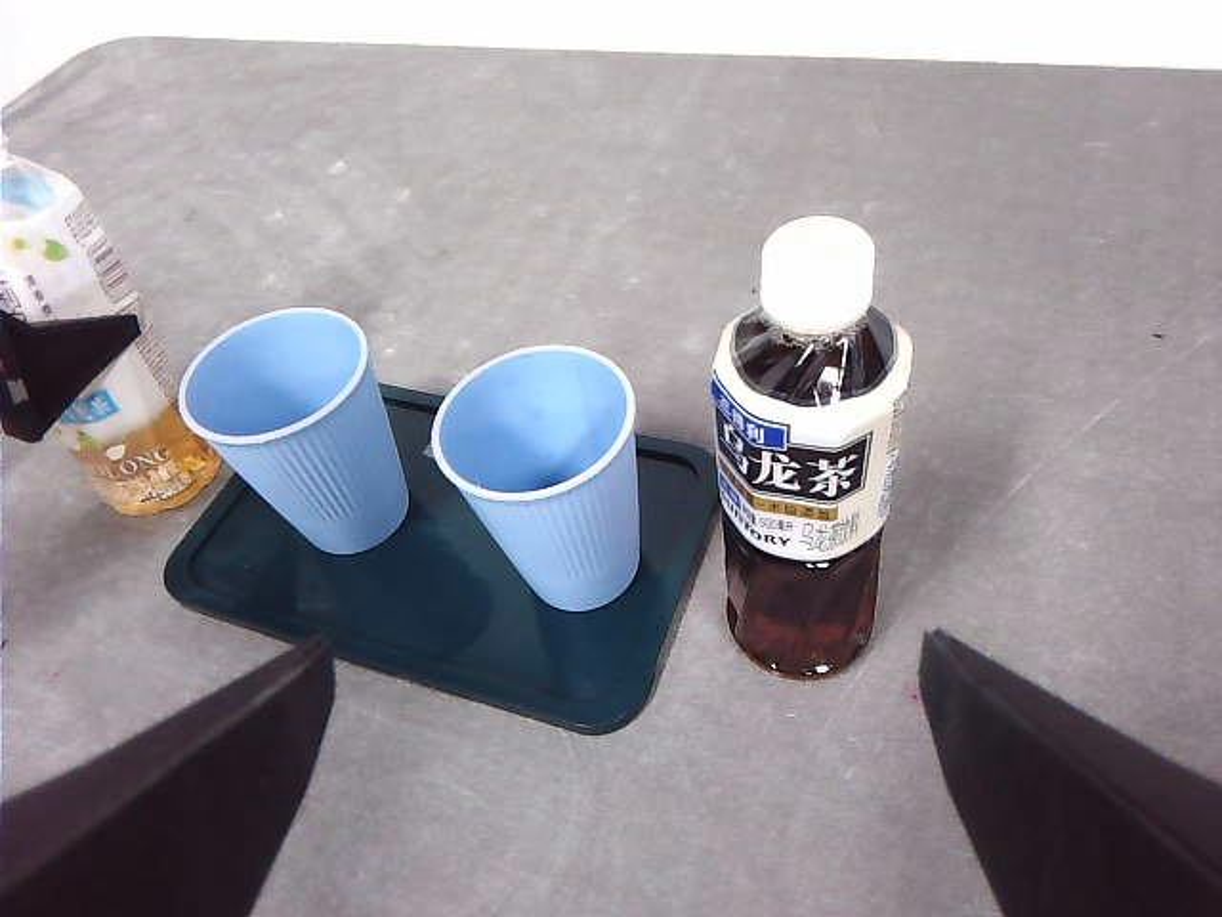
Packing a shelf left to right in the order shown in the photo, does the bottle at pixel (812, 367) go in before or after the ribbed blue plastic cup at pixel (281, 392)?
Answer: after
The arm must reach the bottle at pixel (812, 367), starting from the ribbed blue plastic cup; which direction across the image is that, right or left?
Answer: right
Would the bottle at pixel (812, 367) need a longer hook than the ribbed blue plastic cup to pull it in to the camera?
Answer: no
